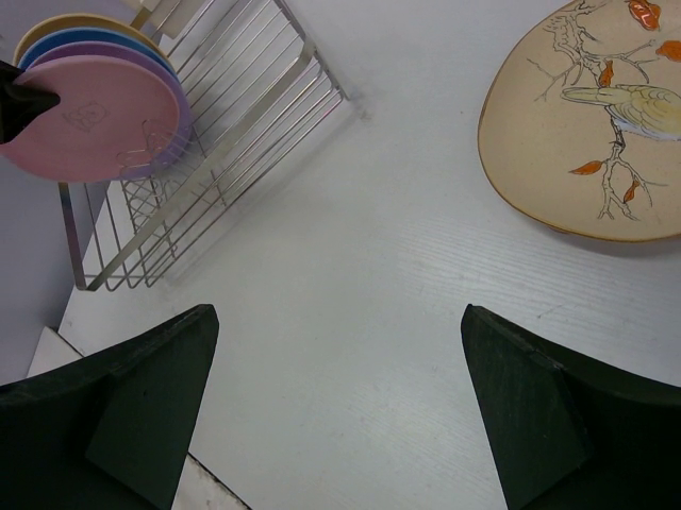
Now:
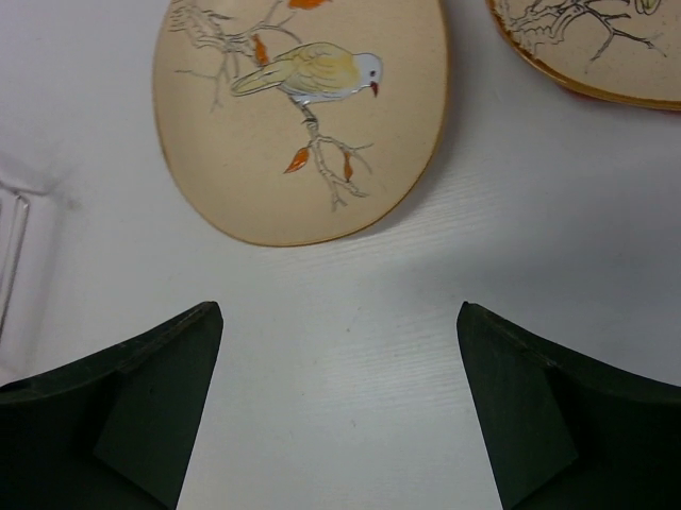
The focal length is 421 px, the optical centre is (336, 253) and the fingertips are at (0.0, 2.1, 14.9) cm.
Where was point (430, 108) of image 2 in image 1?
out of view
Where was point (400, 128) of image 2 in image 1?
out of view
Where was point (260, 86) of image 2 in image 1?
[589, 100]
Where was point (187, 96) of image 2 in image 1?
[523, 80]
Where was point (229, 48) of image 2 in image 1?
[580, 61]
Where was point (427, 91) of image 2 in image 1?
out of view
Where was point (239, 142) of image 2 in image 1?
[544, 133]
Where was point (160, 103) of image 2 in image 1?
[501, 76]
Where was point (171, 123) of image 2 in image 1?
[499, 94]
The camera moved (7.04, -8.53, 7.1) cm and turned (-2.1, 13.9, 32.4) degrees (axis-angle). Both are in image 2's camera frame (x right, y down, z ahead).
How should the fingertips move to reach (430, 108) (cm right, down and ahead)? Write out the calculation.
Same point in image 1: out of view, so can't triangulate
Depth ≈ 22.0 cm
Right of the camera = (x - centre x) · depth / focal length = (430 - 336) · 22.0 / 421 = 4.9 cm
Down from the camera = (y - centre y) · depth / focal length = (108 - 253) · 22.0 / 421 = -7.6 cm
Offset = (right, down, depth) - fingertips = (4.9, -7.6, 22.0) - (0.0, 2.1, 14.9) = (4.9, -9.7, 7.1) cm
Would the fingertips close on that exact spot? no
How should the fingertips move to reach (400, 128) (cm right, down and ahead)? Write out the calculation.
Same point in image 1: out of view, so can't triangulate
Depth ≈ 23.4 cm
Right of the camera = (x - centre x) · depth / focal length = (400 - 336) · 23.4 / 421 = 3.6 cm
Down from the camera = (y - centre y) · depth / focal length = (128 - 253) · 23.4 / 421 = -6.9 cm
Offset = (right, down, depth) - fingertips = (3.6, -6.9, 23.4) - (0.0, 2.1, 14.9) = (3.6, -9.0, 8.5) cm
Would the fingertips close on that exact spot? no
